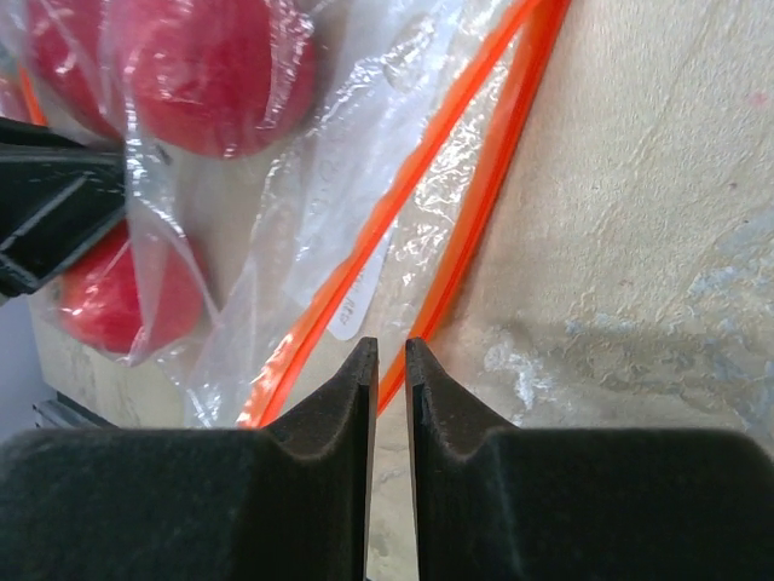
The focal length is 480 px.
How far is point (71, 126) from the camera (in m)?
0.23
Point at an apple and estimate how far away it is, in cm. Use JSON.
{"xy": [65, 29], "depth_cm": 19.4}
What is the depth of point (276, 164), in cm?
22.0
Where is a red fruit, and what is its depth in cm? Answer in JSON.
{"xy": [100, 314], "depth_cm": 24.5}
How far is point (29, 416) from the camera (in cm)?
68.4
